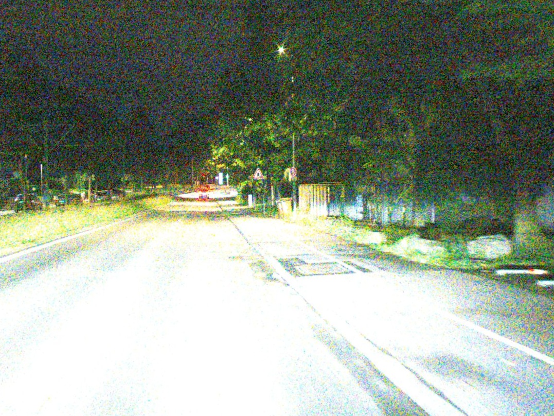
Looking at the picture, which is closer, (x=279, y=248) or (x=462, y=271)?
(x=462, y=271)

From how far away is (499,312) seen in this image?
10.1m

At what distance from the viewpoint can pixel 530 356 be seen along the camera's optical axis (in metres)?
7.57

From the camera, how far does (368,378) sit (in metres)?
7.21

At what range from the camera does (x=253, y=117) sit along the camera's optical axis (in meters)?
55.3

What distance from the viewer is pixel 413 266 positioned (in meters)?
16.2

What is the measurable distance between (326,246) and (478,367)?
1502 cm

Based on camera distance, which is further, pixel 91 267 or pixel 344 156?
pixel 344 156

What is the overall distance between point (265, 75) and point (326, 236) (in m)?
28.1

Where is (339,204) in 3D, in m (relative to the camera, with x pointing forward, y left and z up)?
(36.58, -2.69, 0.16)

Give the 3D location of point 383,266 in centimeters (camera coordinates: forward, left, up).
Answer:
(1631, -205, -107)

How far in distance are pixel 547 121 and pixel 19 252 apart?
12739 millimetres

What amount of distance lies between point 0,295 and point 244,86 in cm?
4210

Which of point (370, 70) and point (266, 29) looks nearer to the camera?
point (370, 70)

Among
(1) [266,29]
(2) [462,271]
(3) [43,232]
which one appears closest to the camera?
(2) [462,271]

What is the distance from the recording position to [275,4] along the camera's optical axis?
1885 centimetres

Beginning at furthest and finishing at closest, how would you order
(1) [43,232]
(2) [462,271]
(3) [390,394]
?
(1) [43,232] > (2) [462,271] > (3) [390,394]

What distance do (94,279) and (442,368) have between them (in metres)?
8.90

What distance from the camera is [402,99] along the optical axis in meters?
28.2

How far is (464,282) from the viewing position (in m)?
13.3

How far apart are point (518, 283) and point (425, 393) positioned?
22.5ft

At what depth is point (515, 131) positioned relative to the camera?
2018 centimetres

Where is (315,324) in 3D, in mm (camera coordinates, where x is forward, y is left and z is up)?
(10168, -453, -1339)
